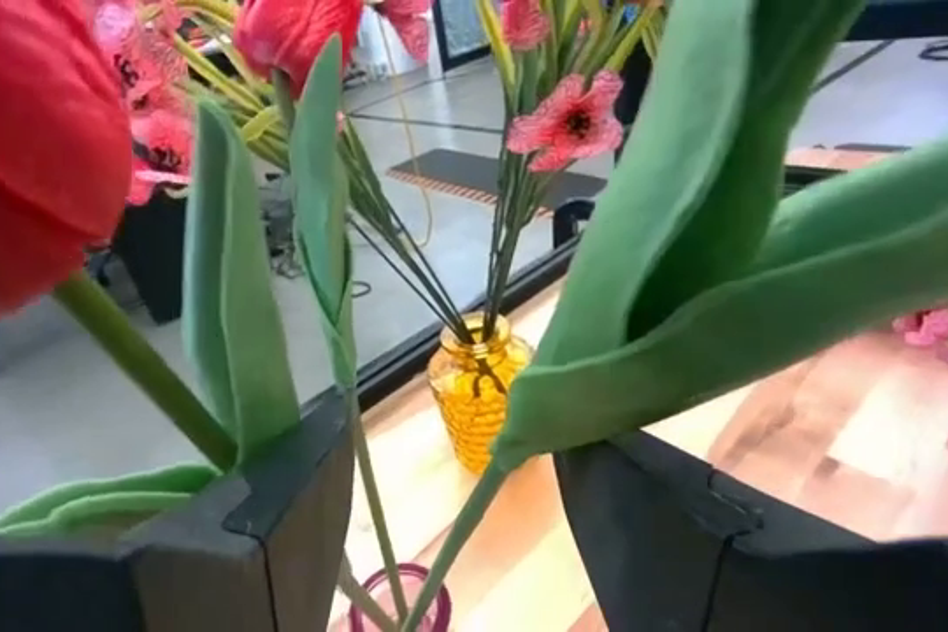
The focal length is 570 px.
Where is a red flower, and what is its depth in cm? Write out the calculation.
Pixel: (571, 129)
Endpoints: (506, 144), (611, 104)
Apparent size = sqrt((611 - 506)^2 + (144 - 104)^2) = 112 px
True size: about 3.2 cm
Depth = focal length * true size / apparent size = 570 * 3.2 / 112 = 16.3 cm
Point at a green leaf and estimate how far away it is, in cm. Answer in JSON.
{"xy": [232, 318], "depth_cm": 8.1}
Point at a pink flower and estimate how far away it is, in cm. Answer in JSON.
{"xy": [517, 37], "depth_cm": 18.1}
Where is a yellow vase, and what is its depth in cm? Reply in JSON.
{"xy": [474, 369], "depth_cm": 35.0}
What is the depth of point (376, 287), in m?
2.39
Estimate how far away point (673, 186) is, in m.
0.07
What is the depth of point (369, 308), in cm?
226.0
